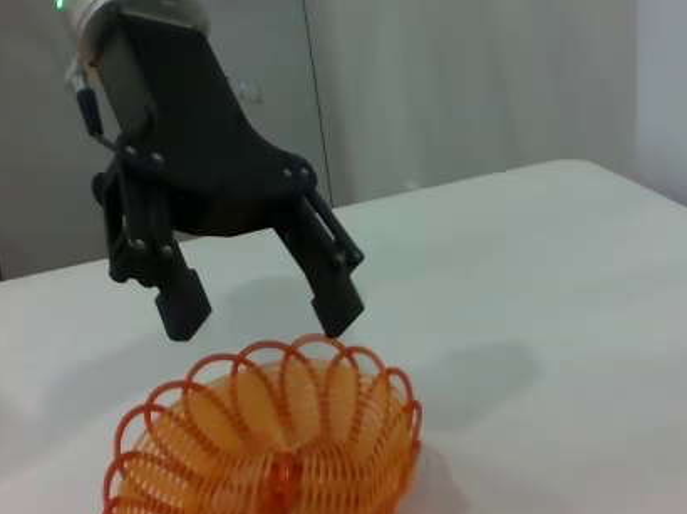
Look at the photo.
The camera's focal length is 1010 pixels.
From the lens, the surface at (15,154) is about 1.85 m away.
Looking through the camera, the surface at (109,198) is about 0.41 m away.
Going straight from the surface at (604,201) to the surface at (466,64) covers 0.53 m.
